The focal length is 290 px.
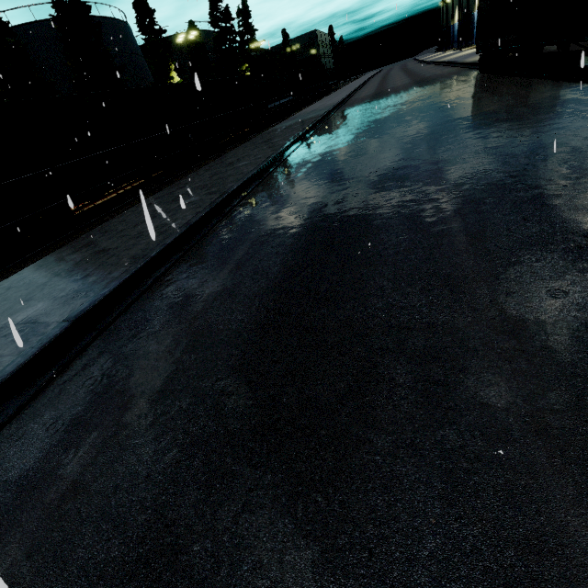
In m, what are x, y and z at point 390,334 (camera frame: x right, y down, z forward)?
(1.00, 0.42, 3.03)

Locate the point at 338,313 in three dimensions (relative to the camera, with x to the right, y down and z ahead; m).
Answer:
(0.53, 0.24, 3.52)

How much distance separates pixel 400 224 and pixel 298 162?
26.5ft

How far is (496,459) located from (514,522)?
1.11 ft

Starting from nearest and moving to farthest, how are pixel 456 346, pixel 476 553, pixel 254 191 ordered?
pixel 476 553 < pixel 456 346 < pixel 254 191

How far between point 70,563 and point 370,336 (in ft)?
9.79

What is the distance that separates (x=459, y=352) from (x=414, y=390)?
0.58m

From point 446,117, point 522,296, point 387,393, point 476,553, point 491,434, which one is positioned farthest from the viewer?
point 446,117

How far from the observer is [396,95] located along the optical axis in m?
22.6

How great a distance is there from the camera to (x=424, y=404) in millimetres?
2336

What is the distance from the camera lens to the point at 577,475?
1.74 metres

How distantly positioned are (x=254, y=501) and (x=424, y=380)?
1629 mm

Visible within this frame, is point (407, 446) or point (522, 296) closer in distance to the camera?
point (407, 446)

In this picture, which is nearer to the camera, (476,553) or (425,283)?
(476,553)

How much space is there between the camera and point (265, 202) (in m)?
8.27

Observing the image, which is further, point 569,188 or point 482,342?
point 569,188

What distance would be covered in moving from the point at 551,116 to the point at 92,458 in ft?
37.9

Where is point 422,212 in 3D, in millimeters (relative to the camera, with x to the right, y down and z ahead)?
(2222, -1410, 5098)

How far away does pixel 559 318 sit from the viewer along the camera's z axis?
264 cm

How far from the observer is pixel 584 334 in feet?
8.02

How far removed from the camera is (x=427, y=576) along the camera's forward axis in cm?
157

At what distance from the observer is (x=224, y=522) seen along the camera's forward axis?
2.04m

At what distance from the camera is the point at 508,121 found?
8227 millimetres
